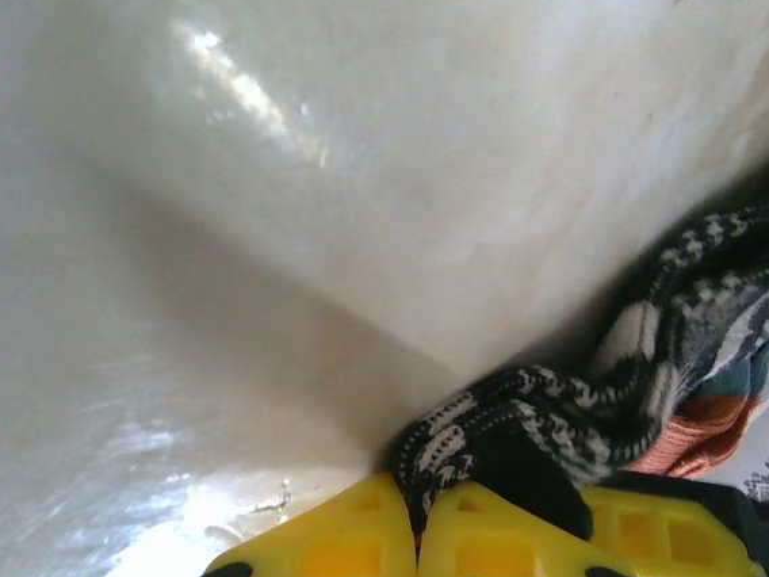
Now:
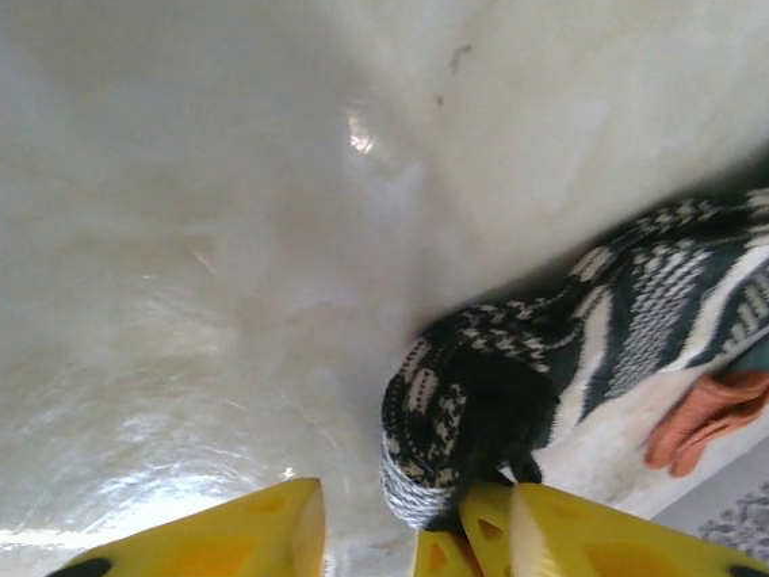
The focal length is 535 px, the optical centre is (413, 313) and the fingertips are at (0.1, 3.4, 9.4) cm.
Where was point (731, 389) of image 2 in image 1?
[699, 424]
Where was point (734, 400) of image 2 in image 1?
[705, 435]
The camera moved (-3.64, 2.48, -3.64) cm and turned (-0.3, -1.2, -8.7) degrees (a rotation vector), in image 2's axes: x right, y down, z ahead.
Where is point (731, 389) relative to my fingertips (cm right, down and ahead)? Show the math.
In image 1: (699, 424)
Lens distortion: small
With the camera's turn undone = (699, 424) rotated by (0.3, 1.2, 8.7) degrees = (693, 466)
Disparity in y = 466 - 389 = 77 px
Pixels from centre = 466 - 313 = 153 px
Depth = (focal length · move down - pixels from centre · move ahead) / disparity = (535 · 2.48 - 153 · (-3.64)) / 77 = (1326.8 - (-556.92)) / 77 = 1883.72 / 77 = 24.5 cm
Right of the camera ≈ 14.8 cm
Down from the camera ≈ 3.5 cm
From the fingertips = (right, down, depth) - fingertips = (14.8, 3.5, 24.5) - (0.1, 3.4, 9.4) = (14.7, 0.1, 15.1) cm
Would the fingertips close on that exact spot? no
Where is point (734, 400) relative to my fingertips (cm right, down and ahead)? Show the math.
In image 1: (705, 435)
Lens distortion: small
With the camera's turn undone = (705, 435) rotated by (0.3, 1.2, 8.7) degrees = (697, 477)
Disparity in y = 477 - 400 = 77 px
Pixels from centre = 477 - 313 = 164 px
Depth = (focal length · move down - pixels from centre · move ahead) / disparity = (535 · 2.48 - 164 · (-3.64)) / 77 = (1326.8 - (-596.96)) / 77 = 1923.76 / 77 = 25.0 cm
Right of the camera ≈ 15.2 cm
Down from the camera ≈ 4.1 cm
From the fingertips = (right, down, depth) - fingertips = (15.2, 4.1, 25.0) - (0.1, 3.4, 9.4) = (15.1, 0.7, 15.6) cm
Would the fingertips close on that exact spot? no
